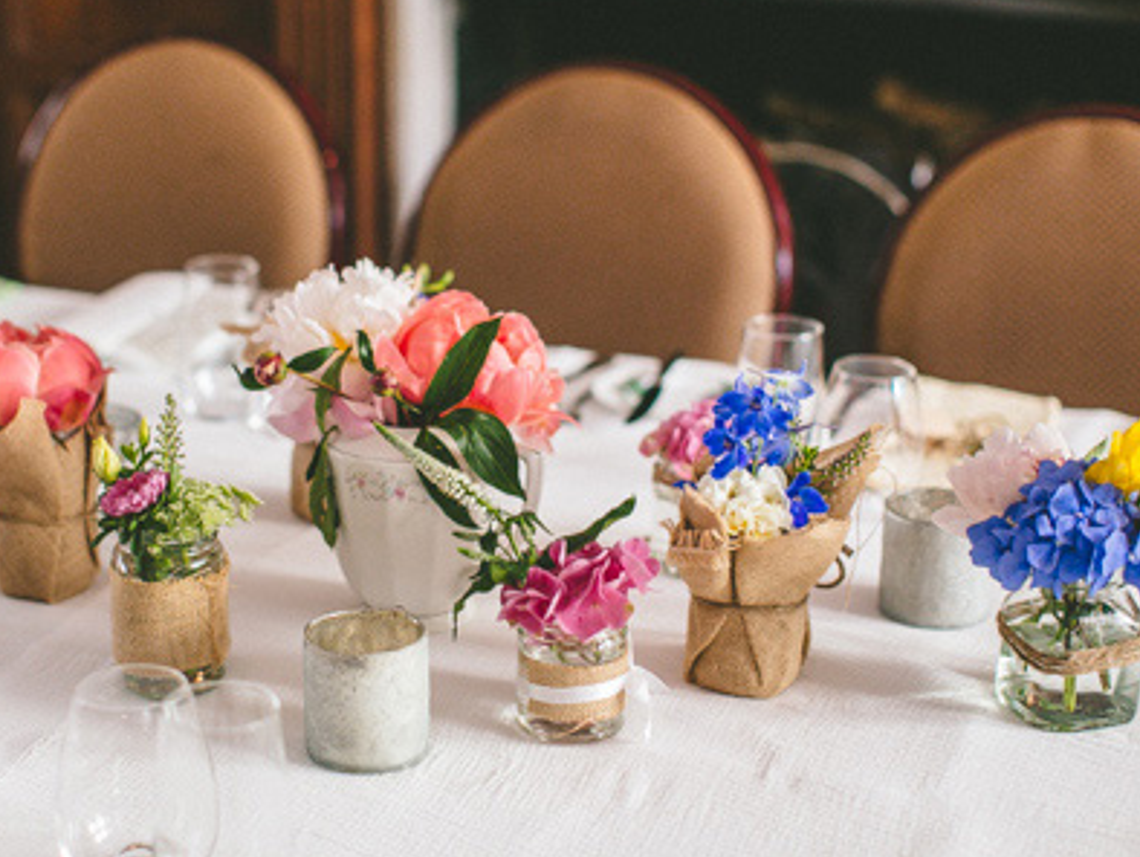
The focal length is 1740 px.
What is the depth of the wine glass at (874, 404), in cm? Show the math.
Opposite edges: (885, 355), (885, 495)
True size ≈ 10.8 cm
Apparent size = 495 - 355 = 140 px
Depth = focal length × true size / apparent size = 1740 × 10.8 / 140 = 134.2 cm
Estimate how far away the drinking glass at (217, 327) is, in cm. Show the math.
Opposite edges: (223, 253), (220, 421)
True size ≈ 15.8 cm
Apparent size = √((223 - 220)² + (421 - 253)²) = 168 px
Depth = focal length × true size / apparent size = 1740 × 15.8 / 168 = 163.6 cm
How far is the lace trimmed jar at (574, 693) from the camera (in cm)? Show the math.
Opposite edges: (516, 686), (629, 686)
True size ≈ 6.5 cm
Apparent size = 629 - 516 = 113 px
Depth = focal length × true size / apparent size = 1740 × 6.5 / 113 = 100.1 cm
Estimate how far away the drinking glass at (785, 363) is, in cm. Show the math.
Opposite edges: (800, 316), (800, 424)
True size ≈ 8.8 cm
Apparent size = 424 - 316 = 108 px
Depth = focal length × true size / apparent size = 1740 × 8.8 / 108 = 141.8 cm
